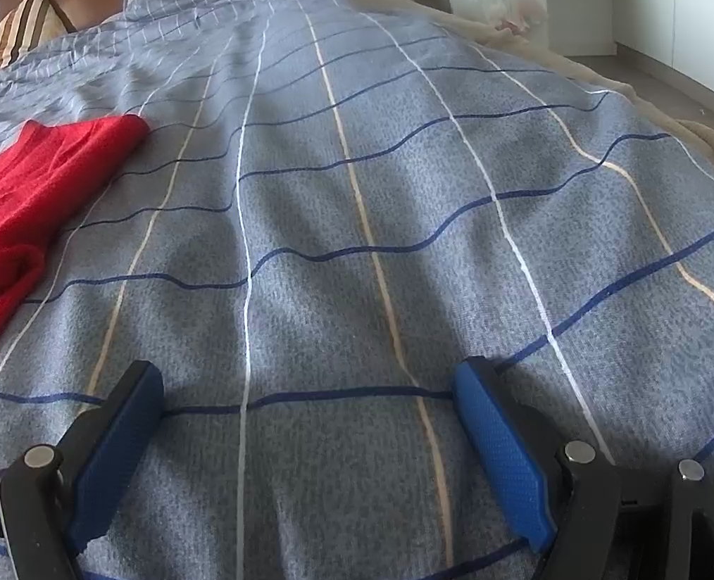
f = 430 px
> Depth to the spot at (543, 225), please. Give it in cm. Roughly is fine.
13cm
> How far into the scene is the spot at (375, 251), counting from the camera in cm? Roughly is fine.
14cm
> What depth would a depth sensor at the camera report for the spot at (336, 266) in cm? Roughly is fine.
14cm
